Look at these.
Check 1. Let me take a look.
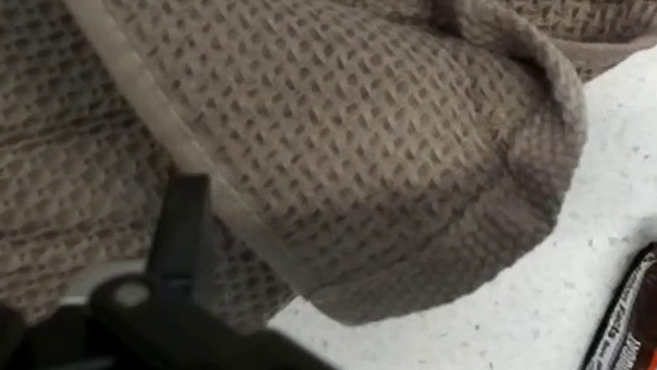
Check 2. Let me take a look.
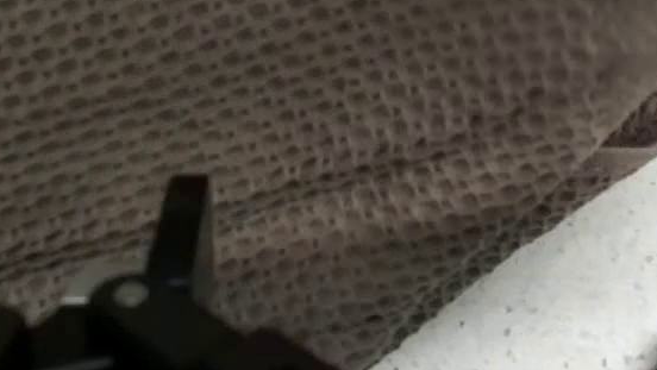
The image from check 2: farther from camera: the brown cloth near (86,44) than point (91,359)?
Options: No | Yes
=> Yes
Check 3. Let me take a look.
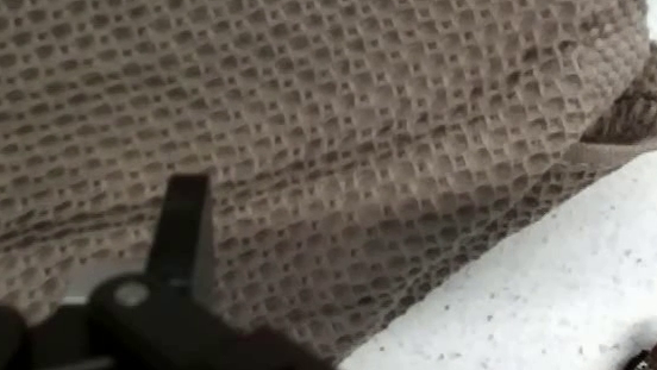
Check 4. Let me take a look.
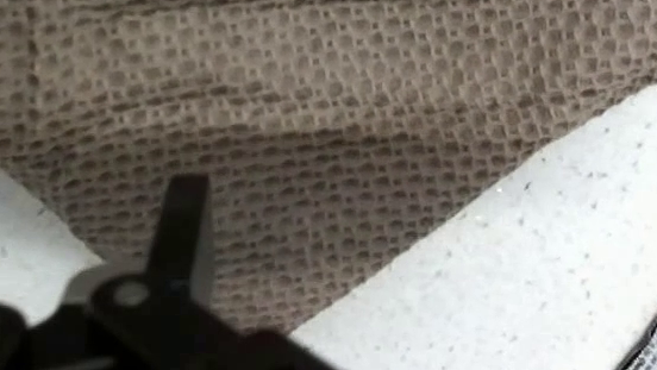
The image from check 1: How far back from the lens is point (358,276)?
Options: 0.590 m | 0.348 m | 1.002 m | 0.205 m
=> 0.205 m
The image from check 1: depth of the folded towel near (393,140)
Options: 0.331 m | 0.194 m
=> 0.194 m
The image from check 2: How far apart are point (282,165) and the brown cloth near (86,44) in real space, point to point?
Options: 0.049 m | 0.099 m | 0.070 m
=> 0.049 m
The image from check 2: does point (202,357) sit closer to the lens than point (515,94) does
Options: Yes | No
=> Yes
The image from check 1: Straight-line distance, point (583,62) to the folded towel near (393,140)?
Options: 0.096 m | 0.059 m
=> 0.059 m
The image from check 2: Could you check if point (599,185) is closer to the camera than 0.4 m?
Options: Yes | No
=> Yes
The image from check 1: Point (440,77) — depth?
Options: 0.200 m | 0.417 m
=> 0.200 m
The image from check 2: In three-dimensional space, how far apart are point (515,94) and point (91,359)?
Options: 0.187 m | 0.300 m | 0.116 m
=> 0.116 m
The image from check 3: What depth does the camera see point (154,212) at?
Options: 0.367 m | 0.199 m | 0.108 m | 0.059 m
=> 0.199 m
